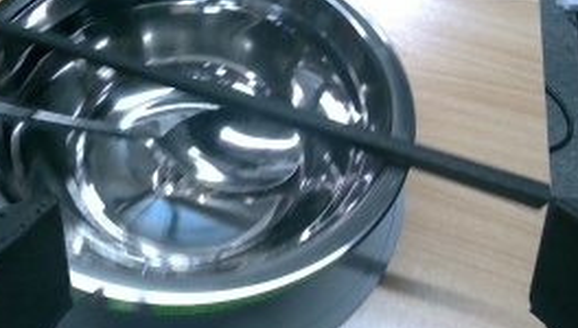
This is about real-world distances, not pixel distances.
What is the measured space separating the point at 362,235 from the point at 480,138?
0.115 m

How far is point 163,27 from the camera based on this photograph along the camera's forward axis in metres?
0.184

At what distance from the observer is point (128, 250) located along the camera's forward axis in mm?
150

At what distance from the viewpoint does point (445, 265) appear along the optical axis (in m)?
0.177

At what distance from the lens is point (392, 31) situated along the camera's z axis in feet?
0.804

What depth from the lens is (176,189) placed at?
0.554ft

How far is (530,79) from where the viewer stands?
0.240 m

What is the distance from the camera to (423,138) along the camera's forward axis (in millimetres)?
210

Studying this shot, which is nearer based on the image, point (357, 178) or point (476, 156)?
point (357, 178)

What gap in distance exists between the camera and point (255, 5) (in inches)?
7.26

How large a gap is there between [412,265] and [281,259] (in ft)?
0.246

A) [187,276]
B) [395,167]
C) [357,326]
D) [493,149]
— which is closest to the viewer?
[187,276]

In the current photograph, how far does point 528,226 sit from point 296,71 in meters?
0.109

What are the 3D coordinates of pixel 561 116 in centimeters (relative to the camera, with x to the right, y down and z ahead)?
(62.7, -10.7, 114.6)

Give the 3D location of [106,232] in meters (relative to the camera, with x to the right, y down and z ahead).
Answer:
(-0.061, 0.023, 0.153)

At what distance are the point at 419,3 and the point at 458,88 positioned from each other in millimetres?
60

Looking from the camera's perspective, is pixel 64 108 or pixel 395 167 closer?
pixel 395 167

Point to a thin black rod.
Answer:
(252,101)
